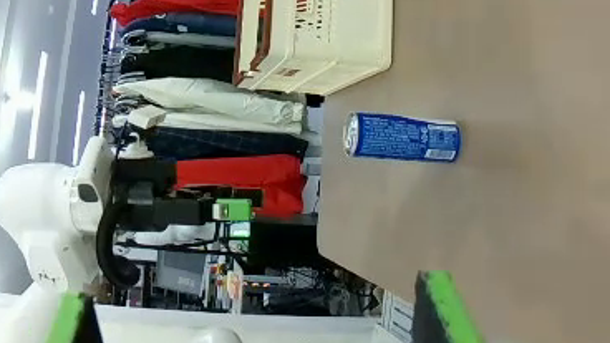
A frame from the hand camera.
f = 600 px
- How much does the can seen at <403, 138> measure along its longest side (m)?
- Approx. 0.139 m.
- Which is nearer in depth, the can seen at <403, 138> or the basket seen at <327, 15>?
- The can.
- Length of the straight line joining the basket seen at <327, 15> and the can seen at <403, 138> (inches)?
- Approx. 11.7 in.
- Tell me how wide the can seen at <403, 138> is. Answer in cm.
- Approx. 5.0 cm.
